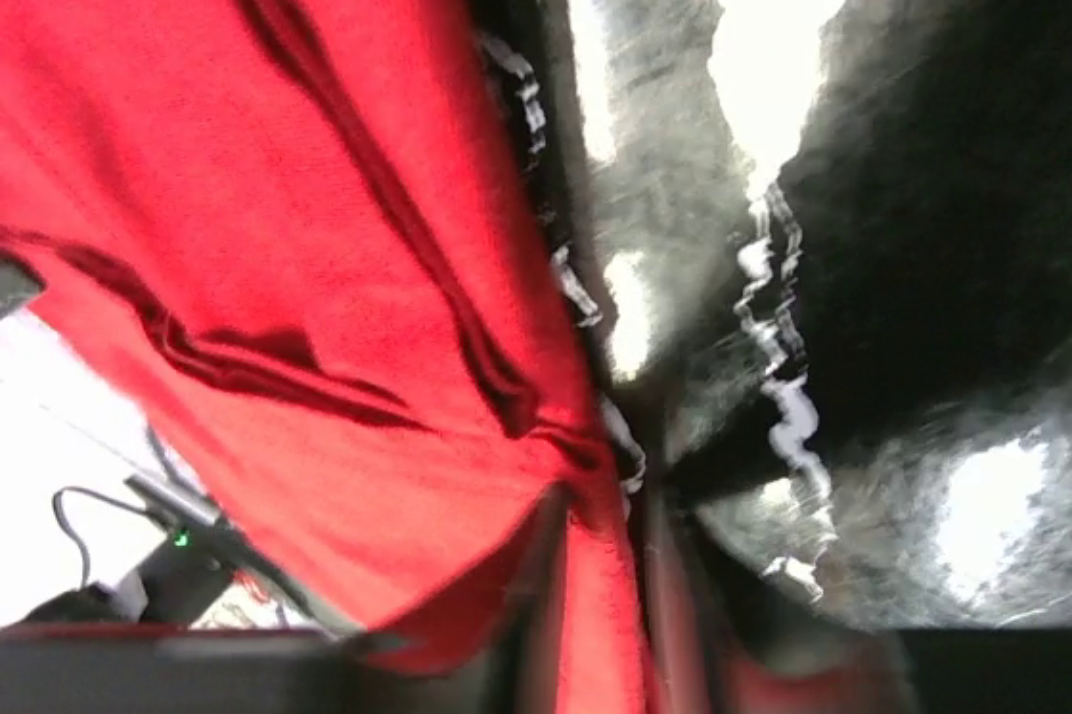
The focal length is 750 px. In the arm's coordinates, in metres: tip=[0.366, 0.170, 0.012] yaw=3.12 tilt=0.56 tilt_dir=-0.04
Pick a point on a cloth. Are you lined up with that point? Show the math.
Cloth: pixel (261, 200)
Where the gripper would land: (611, 498)
Error right in the image ≈ -0.066 m
Error up in the image ≈ 0.051 m
Image right, in the arm's axes = (cos(yaw), sin(yaw)) = (cos(3.12), sin(3.12)) = (-1.000, 0.022)
Image up, in the arm's axes = (-sin(yaw), cos(yaw)) = (-0.022, -1.000)
Move = error right * image right + error up * image up = -0.066 * (-1.000, 0.022) + 0.051 * (-0.022, -1.000) = (0.065, -0.052) m
New position = tip + move = (0.366, 0.170) + (0.065, -0.052) = (0.431, 0.118) m
Length of the move = sqrt(0.065^2 + (-0.052)^2) = 0.083 m
Lined up (within 0.02 m)? 0.083 >= 0.02, so no
